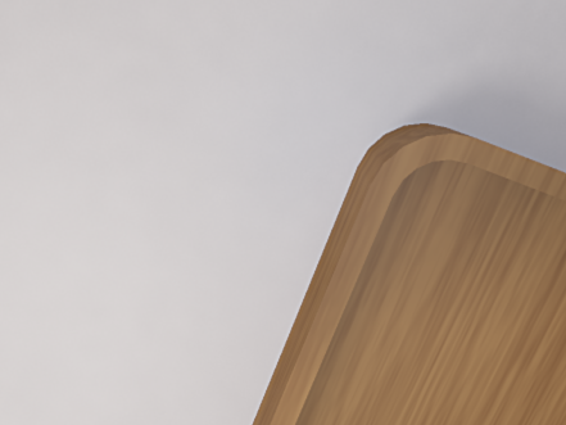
Q: Where along the depth axis is the tray at <451, 317>, counting from the camera?
A: 206 mm
Q: Camera-to-point at <51, 130> range?
A: 197 mm
Q: Can you tell how far the point at <515, 360> is from the camera?
A: 210 mm
Q: Depth of the point at <126, 388> from the viewer?
A: 219 mm
Q: is the point at <4, 261> closer than 100 mm to the camera
A: no
